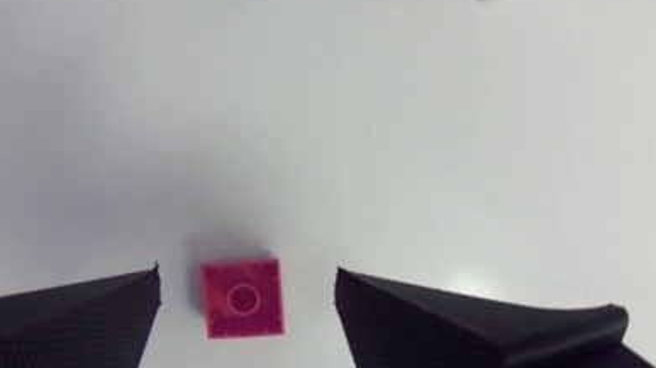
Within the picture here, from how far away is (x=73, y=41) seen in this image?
16.9cm

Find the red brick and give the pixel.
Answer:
(241,301)

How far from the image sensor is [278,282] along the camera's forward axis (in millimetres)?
150

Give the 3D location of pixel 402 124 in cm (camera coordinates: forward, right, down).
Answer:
(18.8, 3.8, -2.9)

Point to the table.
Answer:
(490, 148)

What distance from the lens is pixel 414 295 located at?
8.2 centimetres

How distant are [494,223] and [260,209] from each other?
0.395 feet

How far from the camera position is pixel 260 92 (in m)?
0.180

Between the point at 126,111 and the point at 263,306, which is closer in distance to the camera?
the point at 263,306

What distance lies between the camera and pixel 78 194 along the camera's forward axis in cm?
16.1

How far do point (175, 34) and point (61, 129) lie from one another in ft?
0.258

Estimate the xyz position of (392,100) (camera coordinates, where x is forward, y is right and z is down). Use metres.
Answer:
(0.189, 0.033, -0.041)

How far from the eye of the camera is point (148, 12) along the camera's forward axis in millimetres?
177

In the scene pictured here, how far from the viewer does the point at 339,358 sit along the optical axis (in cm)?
17.1

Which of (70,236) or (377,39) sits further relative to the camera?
(377,39)

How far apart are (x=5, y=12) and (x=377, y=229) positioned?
10.26 inches

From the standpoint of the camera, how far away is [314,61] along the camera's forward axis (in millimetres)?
185

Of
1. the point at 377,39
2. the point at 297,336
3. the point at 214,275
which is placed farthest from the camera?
the point at 377,39

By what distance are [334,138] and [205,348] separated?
11.7 centimetres
